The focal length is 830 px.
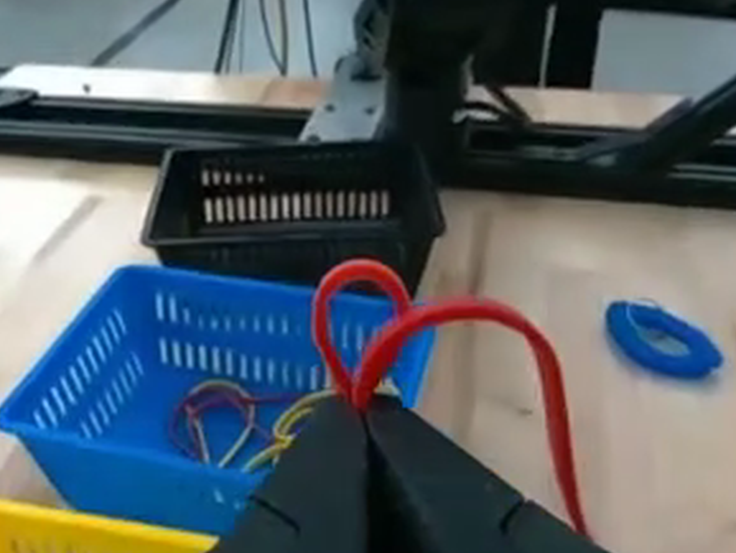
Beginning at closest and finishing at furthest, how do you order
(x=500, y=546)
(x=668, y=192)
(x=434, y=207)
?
(x=500, y=546) → (x=434, y=207) → (x=668, y=192)

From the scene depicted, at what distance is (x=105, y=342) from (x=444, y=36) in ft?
0.90

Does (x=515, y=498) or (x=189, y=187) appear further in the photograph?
(x=189, y=187)

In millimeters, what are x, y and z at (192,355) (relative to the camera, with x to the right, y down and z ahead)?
(-86, 39, 396)

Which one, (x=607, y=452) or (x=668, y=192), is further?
(x=668, y=192)

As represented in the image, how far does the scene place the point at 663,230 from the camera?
521mm

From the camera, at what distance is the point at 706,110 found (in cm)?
51.4

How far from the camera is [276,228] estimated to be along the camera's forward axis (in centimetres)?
51.3

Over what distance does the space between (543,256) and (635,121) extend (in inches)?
8.00

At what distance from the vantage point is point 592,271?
0.49 meters

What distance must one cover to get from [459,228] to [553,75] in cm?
42.5

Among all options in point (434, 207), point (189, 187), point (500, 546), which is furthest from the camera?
point (189, 187)

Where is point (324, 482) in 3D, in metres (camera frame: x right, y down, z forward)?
(-0.004, 0.020, 0.078)

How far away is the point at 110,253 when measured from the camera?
1.643 feet

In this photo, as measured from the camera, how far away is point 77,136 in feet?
1.98

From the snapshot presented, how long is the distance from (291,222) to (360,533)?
457 millimetres

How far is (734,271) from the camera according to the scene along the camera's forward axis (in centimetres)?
48.7

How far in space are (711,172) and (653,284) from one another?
0.12 metres

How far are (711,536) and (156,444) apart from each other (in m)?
0.23

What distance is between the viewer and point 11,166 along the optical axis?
596 millimetres

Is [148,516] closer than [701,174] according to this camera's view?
Yes

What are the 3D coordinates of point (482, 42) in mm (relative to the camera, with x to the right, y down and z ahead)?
(68, -143, 514)

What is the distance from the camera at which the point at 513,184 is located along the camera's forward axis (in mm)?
559
